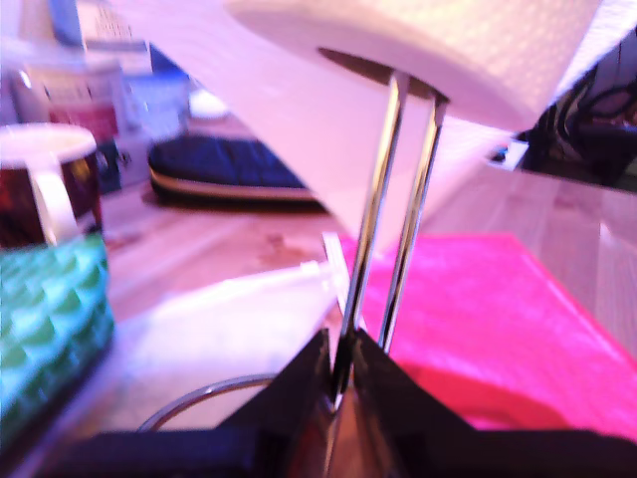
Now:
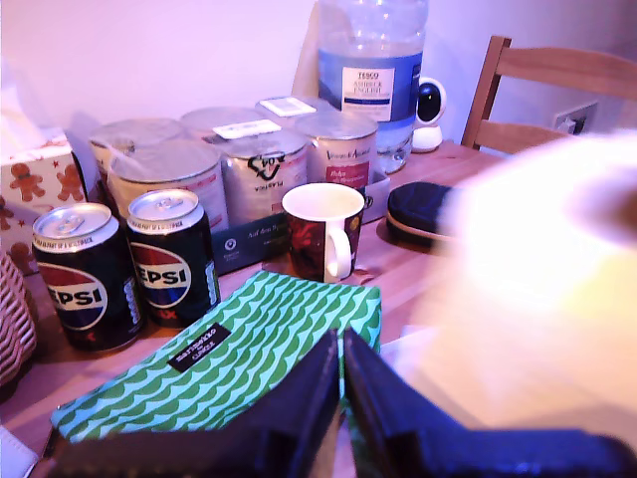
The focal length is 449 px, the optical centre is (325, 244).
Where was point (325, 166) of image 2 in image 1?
[46, 111]
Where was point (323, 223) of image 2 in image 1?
[25, 171]
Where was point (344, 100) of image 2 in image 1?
[86, 43]
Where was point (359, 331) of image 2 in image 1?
[60, 294]
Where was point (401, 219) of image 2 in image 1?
[166, 172]
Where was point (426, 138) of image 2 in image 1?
[209, 105]
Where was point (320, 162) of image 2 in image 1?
[37, 104]
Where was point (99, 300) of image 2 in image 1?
out of view
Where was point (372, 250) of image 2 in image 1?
[131, 216]
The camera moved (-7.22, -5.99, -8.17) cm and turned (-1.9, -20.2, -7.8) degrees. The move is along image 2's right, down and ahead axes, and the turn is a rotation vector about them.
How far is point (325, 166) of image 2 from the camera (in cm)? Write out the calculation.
Match in image 1: (46, 111)
Lens distortion: small
Without the rotation = (46, 111) rotated by (1.9, 20.2, 7.8) degrees = (248, 90)
Disparity in x = 248 - 325 = -77 px
Pixels from centre = 248 - 325 = -77 px
Depth = (focal length * move right - pixels from centre * move ahead) / disparity = (449 * (-7.22) - (-77) * (-8.17)) / (-77) = (-3241.78 - 629.09) / (-77) = -3870.87 / (-77) = 50.3 cm
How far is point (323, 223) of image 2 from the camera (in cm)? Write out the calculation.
Match in image 1: (25, 171)
Lens distortion: small
Without the rotation = (25, 171) rotated by (1.9, 20.2, 7.8) degrees = (226, 142)
Disparity in x = 226 - 323 = -97 px
Pixels from centre = 226 - 325 = -99 px
Depth = (focal length * move right - pixels from centre * move ahead) / disparity = (449 * (-7.22) - (-99) * (-8.17)) / (-97) = (-3241.78 - 808.83) / (-97) = -4050.61 / (-97) = 41.8 cm
